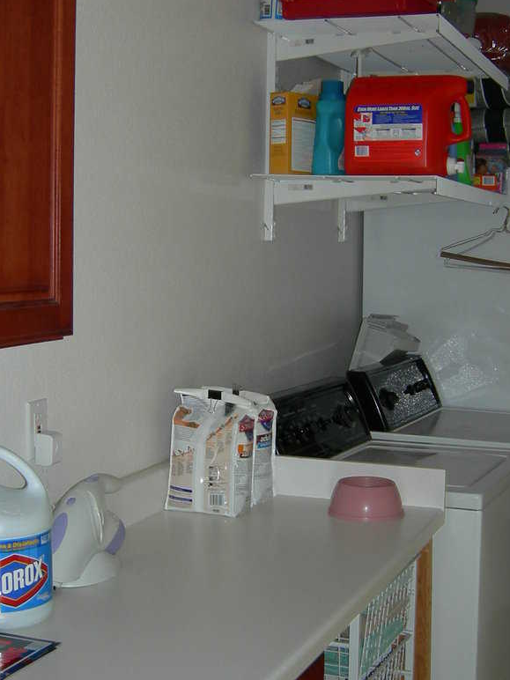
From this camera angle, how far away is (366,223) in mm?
3980

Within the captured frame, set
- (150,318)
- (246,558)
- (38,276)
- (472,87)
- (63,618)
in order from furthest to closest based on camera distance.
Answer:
(472,87) > (150,318) > (246,558) > (63,618) > (38,276)

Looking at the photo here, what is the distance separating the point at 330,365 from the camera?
3.72 m

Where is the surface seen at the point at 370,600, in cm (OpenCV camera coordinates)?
(20, 45, 189)

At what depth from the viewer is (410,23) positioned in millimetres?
2702

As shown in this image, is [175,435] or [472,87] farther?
[472,87]

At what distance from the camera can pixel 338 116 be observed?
2932mm

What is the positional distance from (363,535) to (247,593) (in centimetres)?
46

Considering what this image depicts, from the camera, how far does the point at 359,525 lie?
229 centimetres

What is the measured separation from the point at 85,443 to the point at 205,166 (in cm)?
82

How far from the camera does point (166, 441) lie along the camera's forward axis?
251 cm

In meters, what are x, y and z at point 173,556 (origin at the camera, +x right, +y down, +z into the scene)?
(-0.15, 0.40, 2.04)

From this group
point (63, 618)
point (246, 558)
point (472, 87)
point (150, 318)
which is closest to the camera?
point (63, 618)

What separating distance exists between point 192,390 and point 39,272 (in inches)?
40.8

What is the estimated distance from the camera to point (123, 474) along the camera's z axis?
2.32 meters

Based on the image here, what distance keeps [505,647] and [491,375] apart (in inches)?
45.0

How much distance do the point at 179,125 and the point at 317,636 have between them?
1.31 metres

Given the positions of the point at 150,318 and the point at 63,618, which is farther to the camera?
the point at 150,318

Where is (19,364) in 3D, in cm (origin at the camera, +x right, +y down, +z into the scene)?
(-42, 4, 196)

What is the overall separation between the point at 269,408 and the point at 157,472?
287mm

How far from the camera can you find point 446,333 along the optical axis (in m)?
3.82

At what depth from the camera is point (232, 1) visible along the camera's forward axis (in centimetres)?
279

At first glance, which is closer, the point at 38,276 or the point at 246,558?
the point at 38,276
